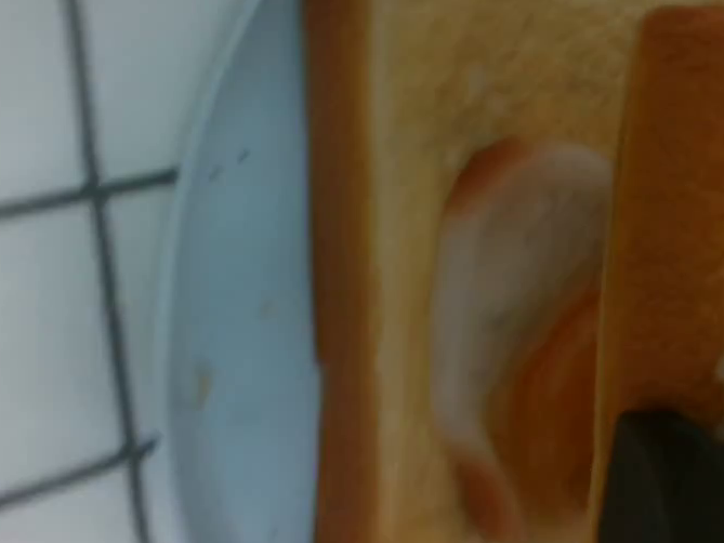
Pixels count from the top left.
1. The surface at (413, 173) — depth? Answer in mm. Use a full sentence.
From where the picture was taken, the surface at (413, 173) is about 158 millimetres away.
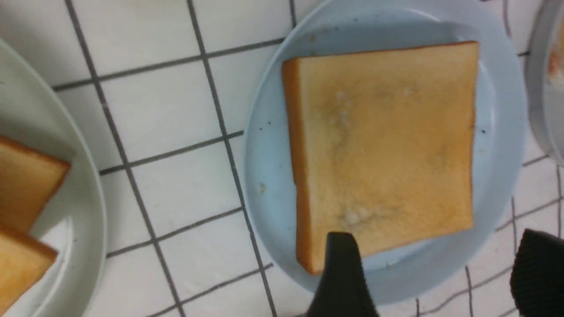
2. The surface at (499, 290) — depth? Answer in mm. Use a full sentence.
From where the picture was taken, the surface at (499, 290) is about 313 millimetres away.
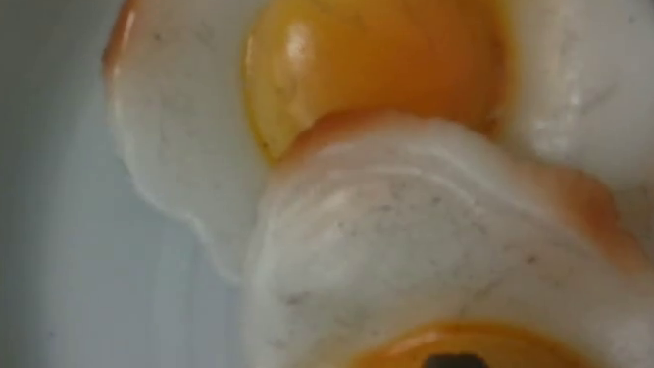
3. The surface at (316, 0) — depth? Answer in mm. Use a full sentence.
From where the picture was taken, the surface at (316, 0) is about 126 millimetres away.
